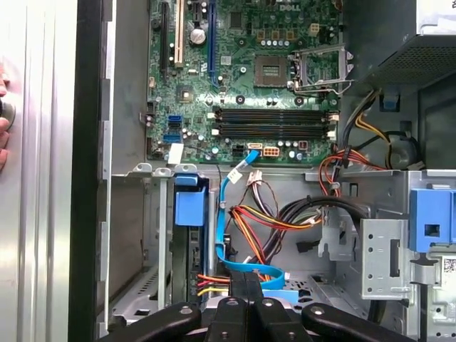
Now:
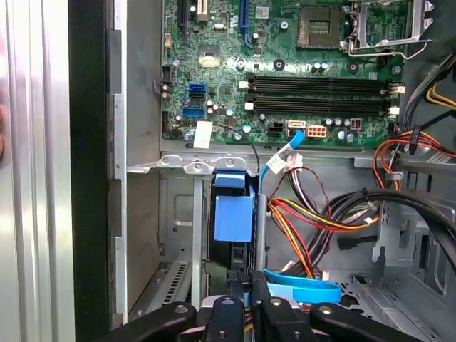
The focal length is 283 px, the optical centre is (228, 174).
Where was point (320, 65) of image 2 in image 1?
[272, 100]
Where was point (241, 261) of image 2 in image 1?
[196, 242]
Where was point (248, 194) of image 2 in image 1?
[200, 191]
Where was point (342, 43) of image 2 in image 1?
[289, 82]
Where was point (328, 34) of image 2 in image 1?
[278, 76]
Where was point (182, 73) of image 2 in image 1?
[163, 107]
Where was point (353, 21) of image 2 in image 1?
[297, 66]
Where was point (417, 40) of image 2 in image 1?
[344, 80]
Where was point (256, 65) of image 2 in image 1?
[222, 100]
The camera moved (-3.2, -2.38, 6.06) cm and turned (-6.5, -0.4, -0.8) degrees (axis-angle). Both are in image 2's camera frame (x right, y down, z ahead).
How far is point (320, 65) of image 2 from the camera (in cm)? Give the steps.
In image 1: (272, 100)
Lens distortion: small
Without the rotation = (272, 100) rotated by (6.5, 0.4, 0.8) degrees = (277, 65)
Parallax in x = 277 - 320 = -43 px
Pixels from centre = 277 - 228 = 49 px
Depth = (focal length * move right - pixels from centre * move ahead) / parallax = (283 * (-3.2) - 49 * 6.06) / (-43) = (-905.6 - 296.94) / (-43) = -1202.54 / (-43) = 28.0 cm
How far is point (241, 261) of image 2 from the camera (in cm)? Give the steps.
In image 1: (196, 242)
Lens distortion: small
Without the rotation = (196, 242) rotated by (6.5, 0.4, 0.8) degrees = (198, 208)
Parallax in y = 208 - 261 = -53 px
Pixels from centre = 208 - 174 = 34 px
Depth = (focal length * move down - pixels from centre * move ahead) / parallax = (283 * (-2.38) - 34 * 6.06) / (-53) = (-673.54 - 206.04) / (-53) = -879.58 / (-53) = 16.6 cm
